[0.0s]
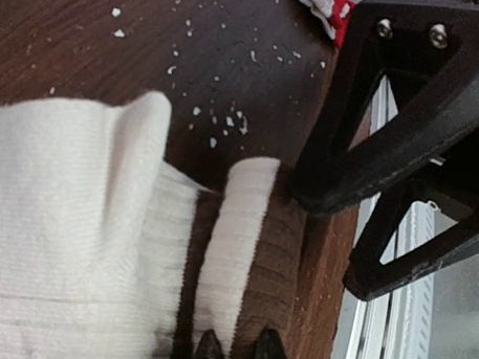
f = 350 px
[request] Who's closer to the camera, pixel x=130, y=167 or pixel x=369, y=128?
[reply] Pixel x=130, y=167
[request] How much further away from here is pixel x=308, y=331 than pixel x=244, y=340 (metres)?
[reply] Around 0.059 m
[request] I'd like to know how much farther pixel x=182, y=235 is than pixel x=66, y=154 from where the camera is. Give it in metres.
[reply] Around 0.038 m
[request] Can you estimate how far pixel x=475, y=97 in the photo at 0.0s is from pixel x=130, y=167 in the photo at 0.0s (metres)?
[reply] Around 0.084 m
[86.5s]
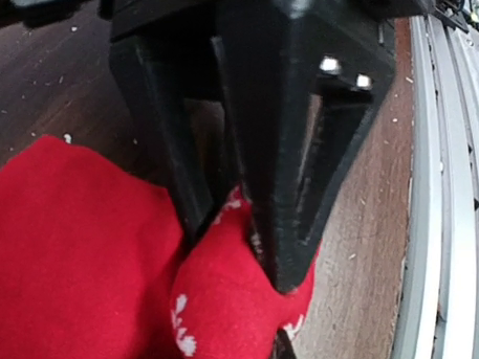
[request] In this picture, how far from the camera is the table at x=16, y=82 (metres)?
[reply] Around 0.133 m
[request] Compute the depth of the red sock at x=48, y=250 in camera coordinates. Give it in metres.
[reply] Around 0.097 m
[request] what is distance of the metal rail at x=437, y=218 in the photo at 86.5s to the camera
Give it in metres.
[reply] Around 0.169 m
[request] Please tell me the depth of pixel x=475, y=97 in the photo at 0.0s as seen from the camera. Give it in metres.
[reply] Around 0.073 m
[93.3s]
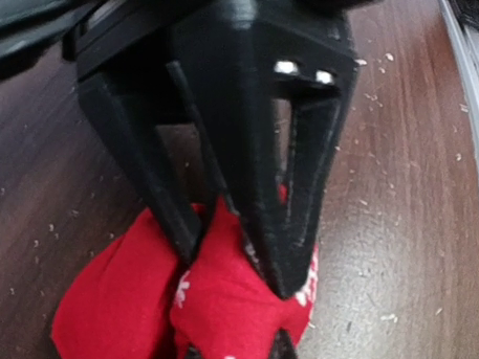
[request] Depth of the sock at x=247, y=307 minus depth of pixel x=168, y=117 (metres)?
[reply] Around -0.026 m
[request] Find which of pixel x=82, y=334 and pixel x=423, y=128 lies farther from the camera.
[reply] Pixel x=423, y=128
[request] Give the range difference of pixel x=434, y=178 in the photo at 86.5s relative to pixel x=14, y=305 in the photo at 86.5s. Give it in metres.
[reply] Around 0.101 m
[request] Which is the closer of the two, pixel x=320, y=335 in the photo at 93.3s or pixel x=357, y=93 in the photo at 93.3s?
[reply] Pixel x=320, y=335 in the photo at 93.3s
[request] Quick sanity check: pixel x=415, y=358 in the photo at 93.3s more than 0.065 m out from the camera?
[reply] Yes
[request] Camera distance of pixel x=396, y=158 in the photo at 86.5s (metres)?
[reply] Around 0.182 m
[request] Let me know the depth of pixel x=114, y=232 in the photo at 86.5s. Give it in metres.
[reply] Around 0.108 m
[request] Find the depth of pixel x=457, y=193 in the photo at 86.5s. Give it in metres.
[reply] Around 0.186 m
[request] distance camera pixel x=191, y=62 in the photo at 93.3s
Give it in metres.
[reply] Around 0.073 m
